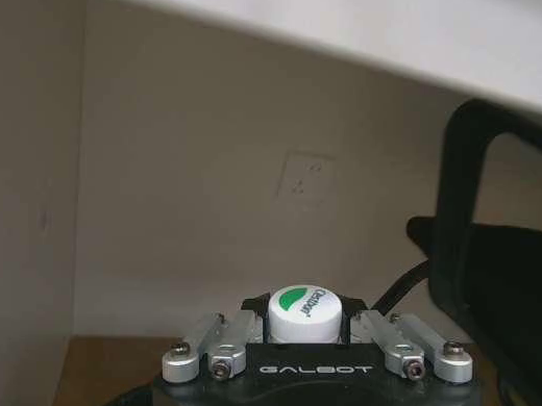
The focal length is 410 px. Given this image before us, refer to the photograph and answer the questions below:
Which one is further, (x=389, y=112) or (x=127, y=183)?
(x=389, y=112)

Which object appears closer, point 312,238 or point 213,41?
point 213,41

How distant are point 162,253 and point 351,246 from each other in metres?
0.32

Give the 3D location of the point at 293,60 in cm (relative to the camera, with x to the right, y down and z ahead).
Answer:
(3.1, -19.2, 55.6)

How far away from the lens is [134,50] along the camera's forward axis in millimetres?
499

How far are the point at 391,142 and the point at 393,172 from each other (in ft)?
0.17

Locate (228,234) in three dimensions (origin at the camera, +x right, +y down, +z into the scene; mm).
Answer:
(-64, 49, 629)

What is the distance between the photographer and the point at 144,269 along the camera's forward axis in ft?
2.04

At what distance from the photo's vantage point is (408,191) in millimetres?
693

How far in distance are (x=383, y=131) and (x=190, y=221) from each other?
327 millimetres

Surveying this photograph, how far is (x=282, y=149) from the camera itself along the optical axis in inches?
23.50

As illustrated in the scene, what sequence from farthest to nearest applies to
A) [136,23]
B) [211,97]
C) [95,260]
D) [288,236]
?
[288,236], [95,260], [211,97], [136,23]

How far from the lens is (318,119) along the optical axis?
0.60 meters

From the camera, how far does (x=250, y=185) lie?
0.60 m

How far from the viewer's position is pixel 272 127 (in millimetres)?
581

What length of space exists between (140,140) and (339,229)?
0.34 m

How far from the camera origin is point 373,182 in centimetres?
66.8

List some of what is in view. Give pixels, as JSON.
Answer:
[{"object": "small white bottle", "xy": [304, 316]}]
